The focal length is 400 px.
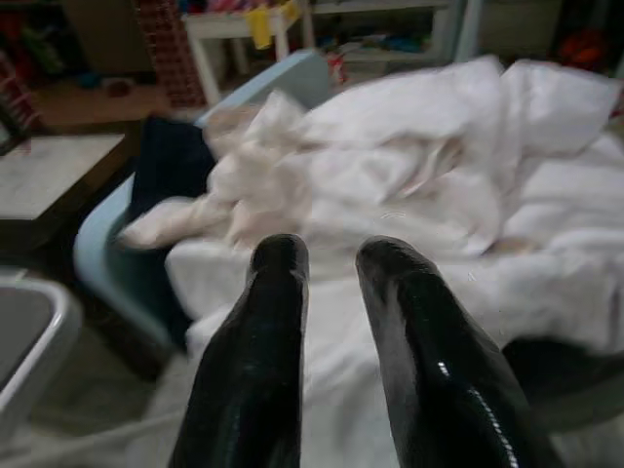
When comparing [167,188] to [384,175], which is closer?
[384,175]

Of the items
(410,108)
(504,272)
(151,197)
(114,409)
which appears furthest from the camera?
(114,409)

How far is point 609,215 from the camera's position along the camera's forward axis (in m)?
0.196

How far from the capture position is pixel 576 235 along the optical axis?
19.7cm

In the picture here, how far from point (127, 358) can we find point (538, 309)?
34.04 inches

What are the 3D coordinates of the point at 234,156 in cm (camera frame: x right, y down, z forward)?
(-5.5, -5.1, 25.6)

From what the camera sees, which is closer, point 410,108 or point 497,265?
point 497,265

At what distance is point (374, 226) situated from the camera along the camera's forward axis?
0.686ft

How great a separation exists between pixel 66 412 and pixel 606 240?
1058mm

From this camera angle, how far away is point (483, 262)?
19.3 cm

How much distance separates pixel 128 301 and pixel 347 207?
170mm

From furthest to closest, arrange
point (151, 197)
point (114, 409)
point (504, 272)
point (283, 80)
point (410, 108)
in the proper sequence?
1. point (114, 409)
2. point (283, 80)
3. point (151, 197)
4. point (410, 108)
5. point (504, 272)

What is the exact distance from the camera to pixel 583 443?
0.769 m

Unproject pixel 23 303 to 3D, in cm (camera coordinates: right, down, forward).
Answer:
(-41.5, 9.4, 55.5)

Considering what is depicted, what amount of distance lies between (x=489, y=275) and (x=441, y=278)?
0.427ft

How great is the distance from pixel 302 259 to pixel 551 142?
18.9cm

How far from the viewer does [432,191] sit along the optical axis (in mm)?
208

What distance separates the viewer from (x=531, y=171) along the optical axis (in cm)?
21.6

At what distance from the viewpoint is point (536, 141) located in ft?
0.710

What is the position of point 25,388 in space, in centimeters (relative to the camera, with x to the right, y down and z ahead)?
(-35.1, 18.1, 47.4)

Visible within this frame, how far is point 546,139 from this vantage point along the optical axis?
0.216 metres

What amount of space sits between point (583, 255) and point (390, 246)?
14.3cm

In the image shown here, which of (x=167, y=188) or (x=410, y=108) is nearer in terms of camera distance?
(x=410, y=108)
